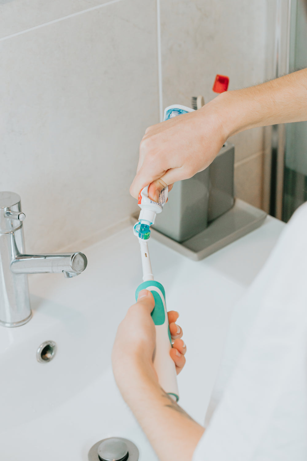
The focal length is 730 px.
What's the depth of the electric toothbrush at 158,317 in this frame? No need to be exact. Reply in plain English. Answer: Looking through the camera, the electric toothbrush at 158,317 is about 82 cm away.
How long is the electric toothbrush at 158,317? No need to be exact. Reply in plain English. Answer: The span of the electric toothbrush at 158,317 along its longest direction is 20 cm.
how far away is the electric toothbrush at 158,317 from the gray tray at 215,231
No need to be exact. Reply in plain English. Answer: The distance separating the gray tray at 215,231 and the electric toothbrush at 158,317 is roughly 40 cm.
